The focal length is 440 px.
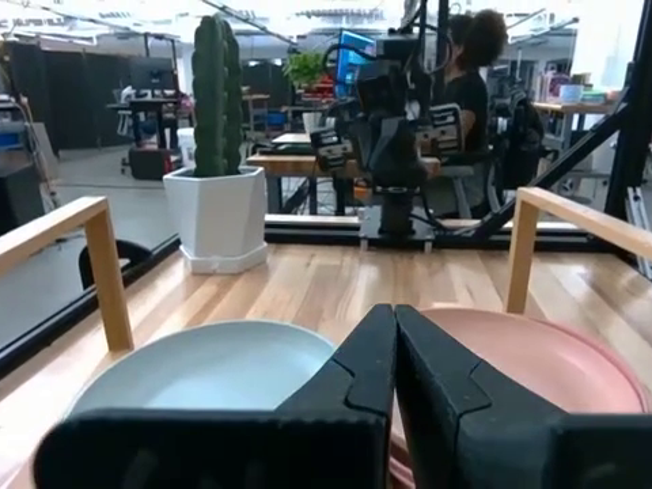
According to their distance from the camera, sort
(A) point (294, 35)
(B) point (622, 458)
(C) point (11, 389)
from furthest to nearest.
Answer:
1. (A) point (294, 35)
2. (C) point (11, 389)
3. (B) point (622, 458)

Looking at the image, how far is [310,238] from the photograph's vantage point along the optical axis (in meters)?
0.78

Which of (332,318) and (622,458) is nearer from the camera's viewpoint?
(622,458)

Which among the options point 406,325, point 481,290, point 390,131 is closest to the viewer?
point 406,325

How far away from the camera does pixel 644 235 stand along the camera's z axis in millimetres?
254

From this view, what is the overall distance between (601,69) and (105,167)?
17.463 feet

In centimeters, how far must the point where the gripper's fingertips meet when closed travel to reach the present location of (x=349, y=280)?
52.2

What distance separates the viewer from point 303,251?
745 millimetres

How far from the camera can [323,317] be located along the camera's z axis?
1.735 feet

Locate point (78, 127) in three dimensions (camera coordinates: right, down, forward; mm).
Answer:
(-2837, -1350, 5241)

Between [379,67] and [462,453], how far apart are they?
1.746ft

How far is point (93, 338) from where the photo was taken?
1.609 feet

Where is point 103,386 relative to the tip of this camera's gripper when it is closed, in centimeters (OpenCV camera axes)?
(-18.2, 8.5, 22.7)

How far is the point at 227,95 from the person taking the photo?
2.046 ft

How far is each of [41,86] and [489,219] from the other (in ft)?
18.54

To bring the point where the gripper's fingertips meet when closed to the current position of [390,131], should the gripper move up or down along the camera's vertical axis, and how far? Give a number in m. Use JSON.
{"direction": "up", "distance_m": 0.152}

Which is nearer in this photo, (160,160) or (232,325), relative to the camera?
(232,325)

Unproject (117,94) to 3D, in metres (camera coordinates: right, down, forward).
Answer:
(-2.405, -1.739, 5.259)

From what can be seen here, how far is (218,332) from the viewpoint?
16.26 inches

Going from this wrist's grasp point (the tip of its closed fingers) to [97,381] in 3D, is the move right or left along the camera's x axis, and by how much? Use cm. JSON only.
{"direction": "left", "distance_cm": 18.6}

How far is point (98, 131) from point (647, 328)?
588.9 cm

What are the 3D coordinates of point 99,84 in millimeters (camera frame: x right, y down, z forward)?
(-2572, -1822, 5194)

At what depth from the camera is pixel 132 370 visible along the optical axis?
36.2 cm

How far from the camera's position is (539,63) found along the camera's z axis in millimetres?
4165

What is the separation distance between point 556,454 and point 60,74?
614.3 cm

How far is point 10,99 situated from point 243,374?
15.020 feet

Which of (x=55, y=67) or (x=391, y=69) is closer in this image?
(x=391, y=69)
